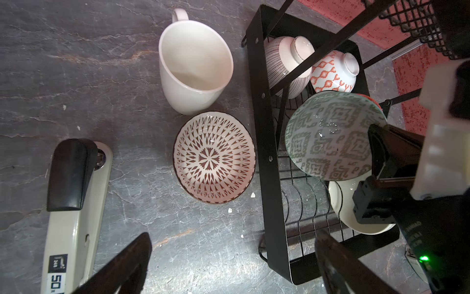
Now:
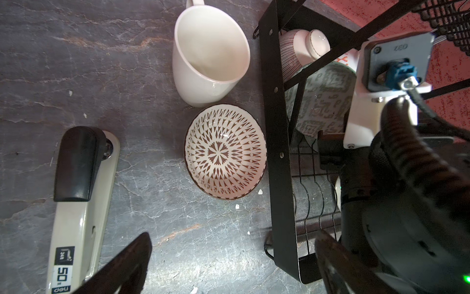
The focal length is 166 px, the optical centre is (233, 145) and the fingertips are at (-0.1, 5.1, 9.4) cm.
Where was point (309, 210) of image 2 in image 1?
[302, 211]
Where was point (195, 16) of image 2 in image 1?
[179, 30]
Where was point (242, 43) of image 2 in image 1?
[225, 53]
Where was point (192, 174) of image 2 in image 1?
[181, 180]
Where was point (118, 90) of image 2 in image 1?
[111, 102]
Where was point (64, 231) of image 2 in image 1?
[57, 240]
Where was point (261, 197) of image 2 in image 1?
[253, 200]
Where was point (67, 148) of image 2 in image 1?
[59, 159]
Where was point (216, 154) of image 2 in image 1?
[207, 160]
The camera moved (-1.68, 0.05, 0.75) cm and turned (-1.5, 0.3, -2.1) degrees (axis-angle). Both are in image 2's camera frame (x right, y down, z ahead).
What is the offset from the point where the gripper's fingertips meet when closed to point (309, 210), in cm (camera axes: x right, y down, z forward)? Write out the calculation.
In image 1: (302, 211)
Lens distortion: small
With the camera's turn undone = (302, 211) rotated by (1.5, -0.3, 2.1) degrees = (298, 208)
Disparity in x = 298 - 309 = -11 px
Pixels from centre = 298 - 233 = 65 px
Depth = (focal length × move right - pixels from centre × move ahead) / disparity = (166 × (-1.68) - 65 × 0.75) / (-11) = (-278.88 - 48.75) / (-11) = -327.63 / (-11) = 29.8 cm
Right of the camera ≈ 13.7 cm
Down from the camera ≈ 10.8 cm
Offset = (right, down, depth) - fingertips = (13.7, 10.8, 29.8) - (-0.1, 5.1, 9.4) = (13.8, 5.7, 20.4) cm
Between the fingers? no
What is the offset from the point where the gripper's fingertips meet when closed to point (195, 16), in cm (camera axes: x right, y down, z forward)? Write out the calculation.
In image 1: (179, 30)
Lens distortion: small
With the camera's turn undone = (179, 30) rotated by (1.5, -0.3, 2.1) degrees = (181, 21)
Disparity in x = 181 - 195 = -14 px
Pixels from centre = 181 - 233 = -52 px
Depth = (focal length × move right - pixels from centre × move ahead) / disparity = (166 × (-1.68) - (-52) × 0.75) / (-14) = (-278.88 - (-39)) / (-14) = -239.88 / (-14) = 17.1 cm
Right of the camera ≈ -3.8 cm
Down from the camera ≈ -12.6 cm
Offset = (right, down, depth) - fingertips = (-3.8, -12.6, 17.1) - (-0.1, 5.1, 9.4) = (-3.7, -17.7, 7.7) cm
Between the fingers? no
